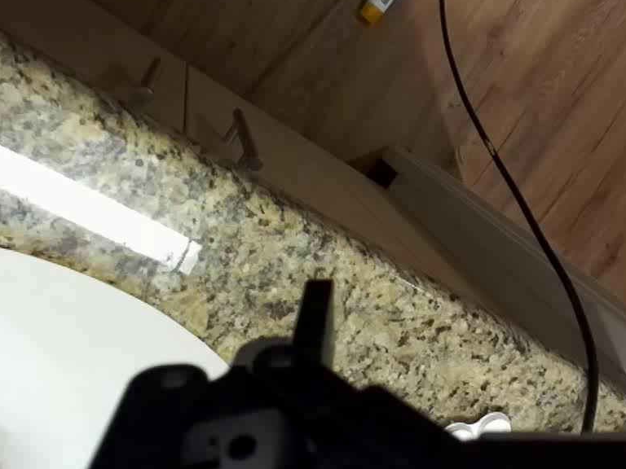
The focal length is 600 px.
Prompt: Which is further into the scene, the spot at [209, 291] or the spot at [358, 89]? Format: JSON
Response: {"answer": "spot at [358, 89]"}

Prompt: Which is further into the scene, the spot at [209, 195] or the spot at [156, 15]? Format: JSON
Response: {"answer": "spot at [156, 15]"}

Prompt: From where this photo was taken, how far away is the spot at [269, 24], in centimeters? Roughly is fine. Format: JSON
Response: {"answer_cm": 123}

Prompt: Let me check the distance from the spot at [209, 195] to the spot at [209, 291]. I need it in centimeters. Roughly is fine. Format: JSON
Response: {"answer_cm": 6}

Prompt: Tell me the distance between the spot at [404, 42] and the spot at [269, 24]. I need it in centimeters. Roughly is fine. Format: JSON
Response: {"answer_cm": 29}

Prompt: Would you say the spot at [404, 42] sits under 320cm away from the camera? Format: JSON
Response: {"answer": true}

Prompt: What depth would a depth sensor at the camera report for the spot at [584, 101], in centimeters? Roughly is fine. Format: JSON
Response: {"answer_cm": 140}

Prompt: Please estimate how far the spot at [584, 101] lies from the spot at [156, 15]. I need it in centimeters. Roughly is fine. Format: JSON
Response: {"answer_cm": 99}

